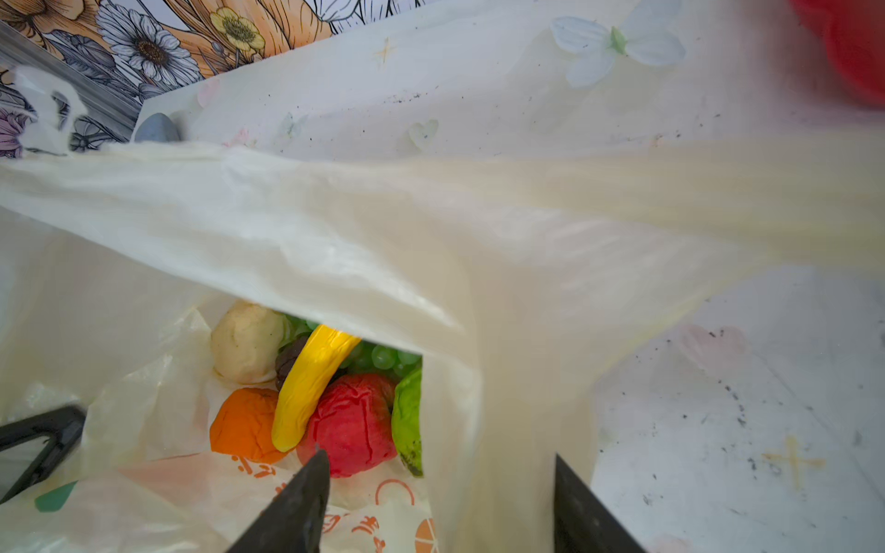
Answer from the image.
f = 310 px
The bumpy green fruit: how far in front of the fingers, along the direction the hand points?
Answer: 86mm.
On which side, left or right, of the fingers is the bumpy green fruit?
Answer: Left.
